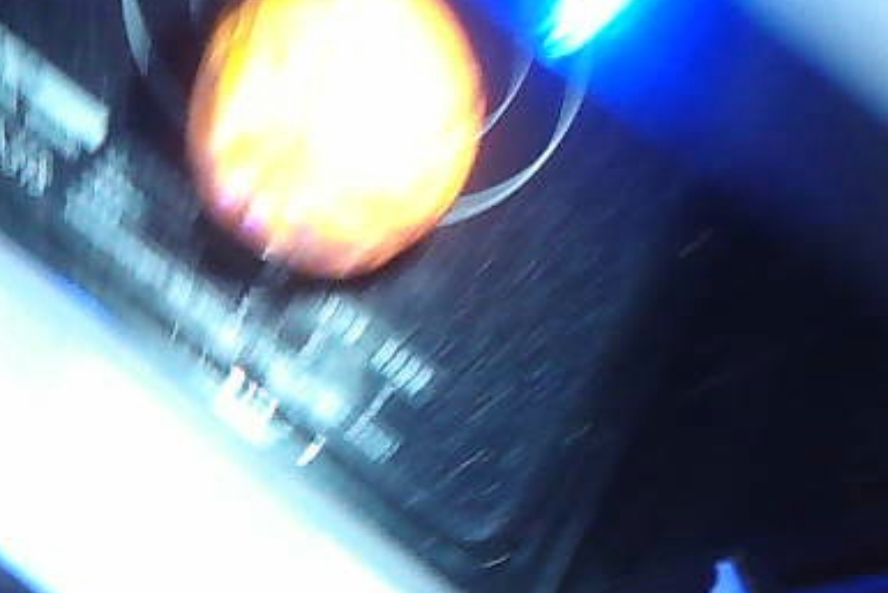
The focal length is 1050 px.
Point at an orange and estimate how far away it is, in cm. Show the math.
Location: (335, 109)
Opposite edges: (235, 10), (442, 217)
Apparent size = sqrt((442 - 235)**2 + (217 - 10)**2) = 293 px
Real size ~ 7.3 cm
Distance = focal length * real size / apparent size = 1050 * 7.3 / 293 = 26.2 cm
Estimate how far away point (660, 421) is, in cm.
29.5
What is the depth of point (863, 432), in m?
0.203
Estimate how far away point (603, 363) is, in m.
0.320
